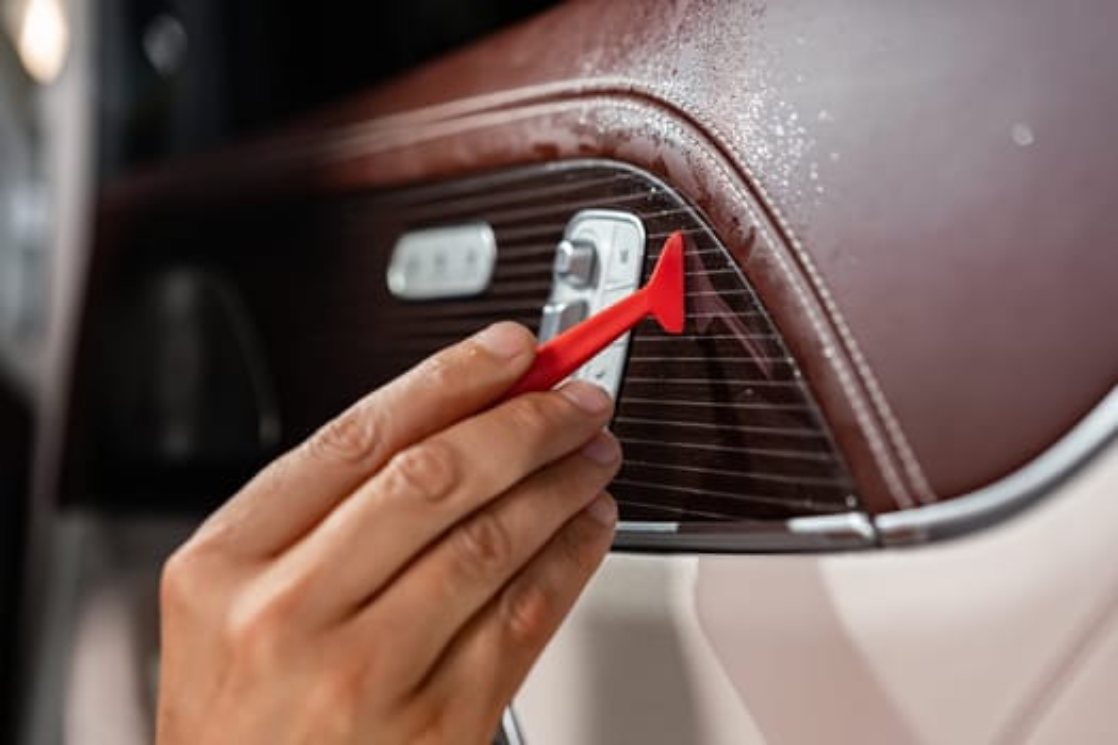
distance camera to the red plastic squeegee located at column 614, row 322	51 cm
